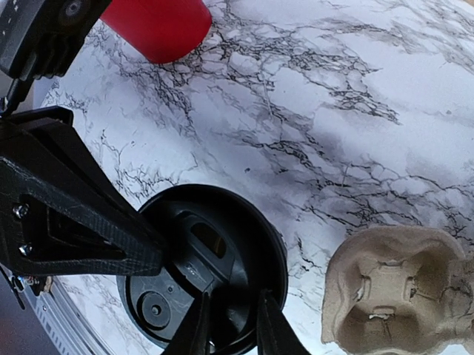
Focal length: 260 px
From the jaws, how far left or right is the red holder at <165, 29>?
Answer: 7.1 centimeters to the left
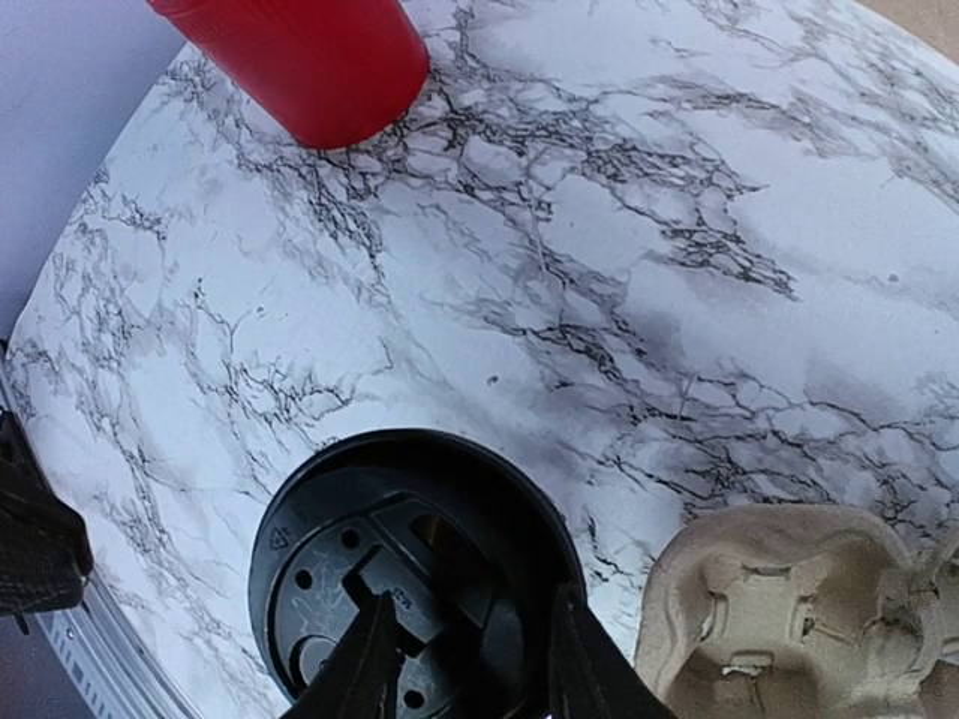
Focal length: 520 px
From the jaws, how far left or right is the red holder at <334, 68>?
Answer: 6.9 centimeters to the left
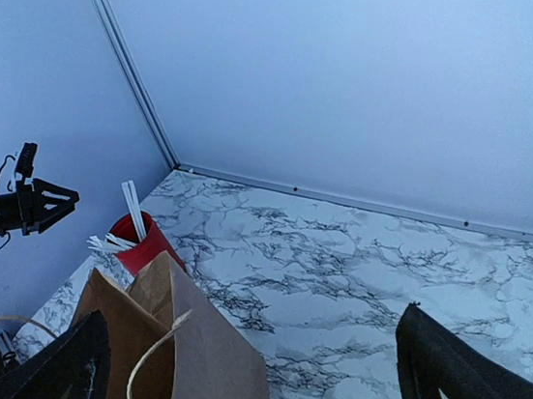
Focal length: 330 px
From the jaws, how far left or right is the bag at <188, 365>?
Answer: 5.0 centimeters to the left
